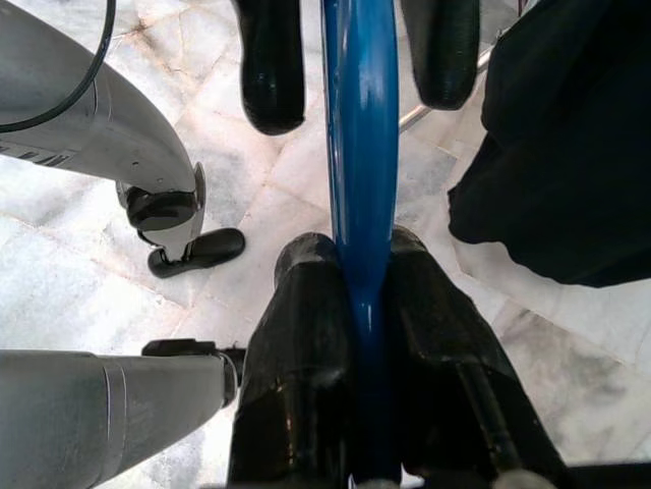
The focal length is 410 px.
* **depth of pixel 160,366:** 315 mm
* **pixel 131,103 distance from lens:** 322 mm
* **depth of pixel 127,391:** 265 mm
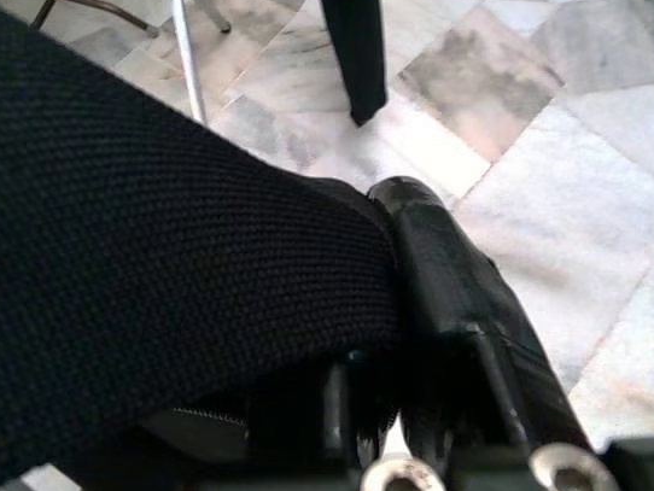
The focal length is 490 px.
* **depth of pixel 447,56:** 1097 mm
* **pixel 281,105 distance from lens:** 1058 mm
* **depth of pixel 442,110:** 1010 mm
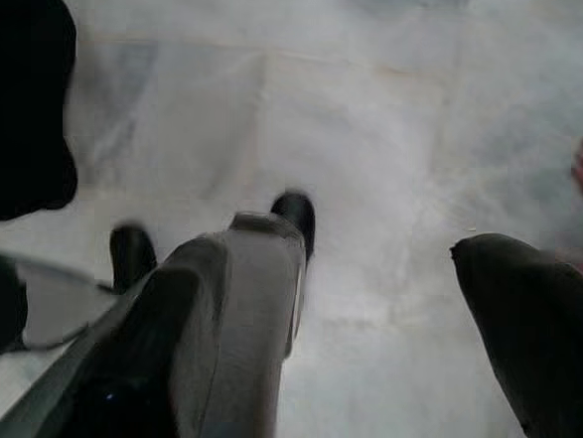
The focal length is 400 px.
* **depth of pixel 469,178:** 592 mm
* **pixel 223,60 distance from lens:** 614 mm
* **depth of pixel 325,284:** 622 mm
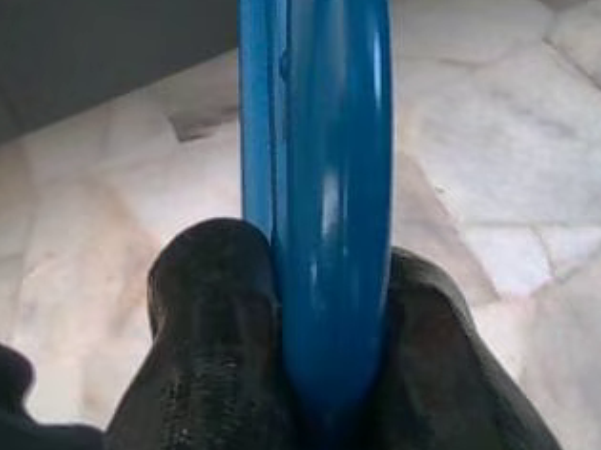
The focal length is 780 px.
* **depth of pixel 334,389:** 69 mm
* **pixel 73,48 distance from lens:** 801 mm
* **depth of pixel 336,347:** 68 mm
